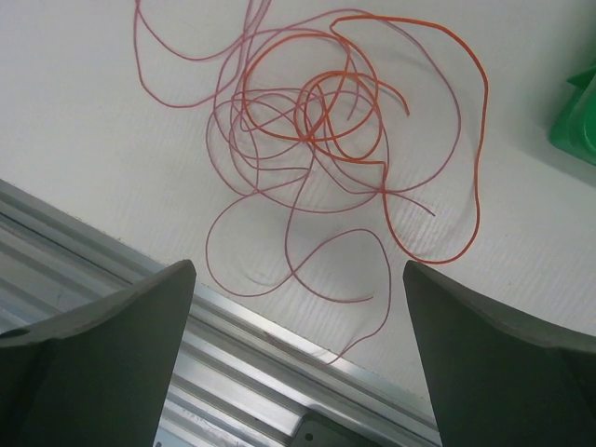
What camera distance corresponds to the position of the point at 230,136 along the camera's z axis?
0.272 m

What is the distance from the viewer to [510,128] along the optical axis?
254 mm

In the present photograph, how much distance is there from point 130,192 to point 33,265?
110 mm

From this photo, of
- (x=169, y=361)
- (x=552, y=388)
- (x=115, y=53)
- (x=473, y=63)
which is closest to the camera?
(x=552, y=388)

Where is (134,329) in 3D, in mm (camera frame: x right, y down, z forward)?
(-45, 28, 96)

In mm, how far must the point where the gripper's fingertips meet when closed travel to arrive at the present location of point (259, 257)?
135

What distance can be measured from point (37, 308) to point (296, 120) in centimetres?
26.8

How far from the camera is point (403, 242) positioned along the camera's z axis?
268 mm

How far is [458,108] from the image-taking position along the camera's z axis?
0.255m

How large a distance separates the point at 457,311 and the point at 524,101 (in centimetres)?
22.1

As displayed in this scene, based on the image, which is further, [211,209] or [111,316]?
[211,209]

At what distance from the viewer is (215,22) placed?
0.268 m

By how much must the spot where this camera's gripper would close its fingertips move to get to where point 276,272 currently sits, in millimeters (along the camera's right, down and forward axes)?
(-18, 18, 131)

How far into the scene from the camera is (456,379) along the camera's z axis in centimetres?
9.9

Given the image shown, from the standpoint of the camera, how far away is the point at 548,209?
25.6cm

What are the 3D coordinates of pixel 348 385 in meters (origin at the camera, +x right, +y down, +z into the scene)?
(0.038, 0.127, 0.287)

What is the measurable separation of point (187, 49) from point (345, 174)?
5.97 inches

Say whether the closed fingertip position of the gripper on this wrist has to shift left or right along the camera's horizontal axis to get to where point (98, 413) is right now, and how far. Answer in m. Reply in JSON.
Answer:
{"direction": "left", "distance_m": 0.044}

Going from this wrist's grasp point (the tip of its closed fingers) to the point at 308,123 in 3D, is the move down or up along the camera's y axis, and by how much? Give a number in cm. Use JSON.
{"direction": "up", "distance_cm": 9.2}

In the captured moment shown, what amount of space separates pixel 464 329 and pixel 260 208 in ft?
0.656

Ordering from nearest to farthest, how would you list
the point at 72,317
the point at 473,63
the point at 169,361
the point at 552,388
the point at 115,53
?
the point at 552,388, the point at 72,317, the point at 169,361, the point at 473,63, the point at 115,53

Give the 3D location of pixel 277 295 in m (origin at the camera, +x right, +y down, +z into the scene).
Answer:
(-0.019, 0.054, 0.282)

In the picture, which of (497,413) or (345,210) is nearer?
(497,413)

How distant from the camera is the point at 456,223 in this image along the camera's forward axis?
0.262 m

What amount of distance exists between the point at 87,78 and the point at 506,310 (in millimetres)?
321

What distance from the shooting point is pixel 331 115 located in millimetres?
264

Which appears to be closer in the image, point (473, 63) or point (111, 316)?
point (111, 316)
